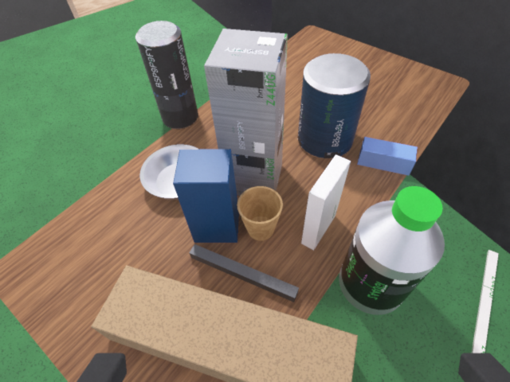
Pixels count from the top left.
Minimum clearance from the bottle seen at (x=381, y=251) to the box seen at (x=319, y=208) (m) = 0.033
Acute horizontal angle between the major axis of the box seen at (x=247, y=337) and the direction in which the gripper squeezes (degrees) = 17
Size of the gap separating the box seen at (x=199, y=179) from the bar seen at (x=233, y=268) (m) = 0.008
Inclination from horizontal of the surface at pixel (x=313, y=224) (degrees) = 90
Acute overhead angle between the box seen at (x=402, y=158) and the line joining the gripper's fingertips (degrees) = 18
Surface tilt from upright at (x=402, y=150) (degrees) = 90
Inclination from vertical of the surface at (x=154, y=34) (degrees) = 90
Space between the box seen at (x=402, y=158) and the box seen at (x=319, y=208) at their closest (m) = 0.085
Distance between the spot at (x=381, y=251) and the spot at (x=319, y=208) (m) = 0.072
